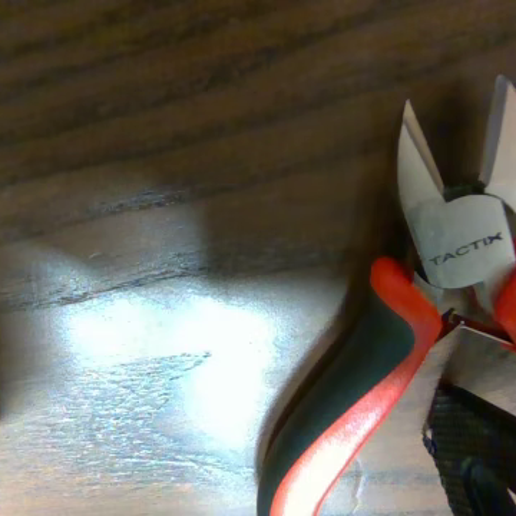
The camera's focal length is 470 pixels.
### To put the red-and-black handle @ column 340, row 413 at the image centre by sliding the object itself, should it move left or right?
Left.

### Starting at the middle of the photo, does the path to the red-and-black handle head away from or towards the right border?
Towards.

